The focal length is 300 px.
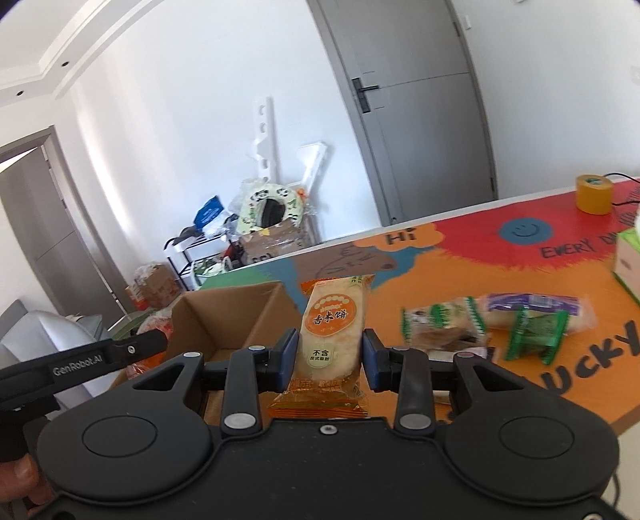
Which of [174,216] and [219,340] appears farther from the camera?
[174,216]

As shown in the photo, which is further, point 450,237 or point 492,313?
point 450,237

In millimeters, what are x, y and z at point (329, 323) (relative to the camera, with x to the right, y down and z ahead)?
(1, 27, 136)

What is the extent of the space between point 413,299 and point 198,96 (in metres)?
2.03

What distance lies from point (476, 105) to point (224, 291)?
192.8 centimetres

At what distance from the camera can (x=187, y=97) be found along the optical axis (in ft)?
5.51

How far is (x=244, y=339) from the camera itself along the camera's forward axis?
361 millimetres

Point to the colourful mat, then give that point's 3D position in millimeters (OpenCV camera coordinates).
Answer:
(472, 256), at (210, -12, 399)

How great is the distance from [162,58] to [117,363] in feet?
7.66

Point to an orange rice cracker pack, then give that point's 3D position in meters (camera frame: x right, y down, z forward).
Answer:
[334, 340], at (0.003, 0.033, 0.129)

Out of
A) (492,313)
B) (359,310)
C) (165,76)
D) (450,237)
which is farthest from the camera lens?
(165,76)

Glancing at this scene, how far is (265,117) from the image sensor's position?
1.70 meters

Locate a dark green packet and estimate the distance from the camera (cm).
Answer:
(536, 334), 21.6 cm

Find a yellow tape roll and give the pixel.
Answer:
(594, 194)

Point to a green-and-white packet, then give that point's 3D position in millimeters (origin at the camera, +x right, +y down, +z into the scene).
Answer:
[444,324], at (105, 54, 252)

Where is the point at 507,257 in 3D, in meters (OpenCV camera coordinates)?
(0.252, -0.011, 0.366)

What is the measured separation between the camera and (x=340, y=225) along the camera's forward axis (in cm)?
207.1

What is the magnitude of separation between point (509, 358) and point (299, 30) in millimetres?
1968

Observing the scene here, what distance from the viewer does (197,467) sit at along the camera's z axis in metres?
0.04

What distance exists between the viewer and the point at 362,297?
0.15m

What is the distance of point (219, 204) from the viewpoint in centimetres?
205.8

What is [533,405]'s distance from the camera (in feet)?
0.18
